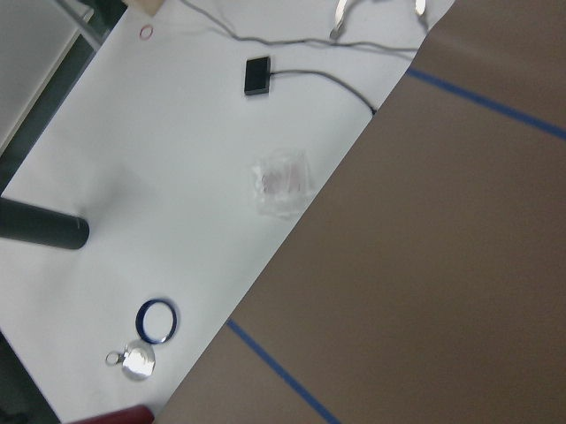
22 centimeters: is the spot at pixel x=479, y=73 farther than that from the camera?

yes

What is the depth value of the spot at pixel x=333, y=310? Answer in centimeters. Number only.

47.3

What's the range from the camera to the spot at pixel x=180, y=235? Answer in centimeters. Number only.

71.4

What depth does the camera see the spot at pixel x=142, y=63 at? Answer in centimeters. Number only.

84.5

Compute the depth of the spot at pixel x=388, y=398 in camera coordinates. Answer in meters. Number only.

0.433

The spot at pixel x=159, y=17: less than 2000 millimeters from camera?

yes

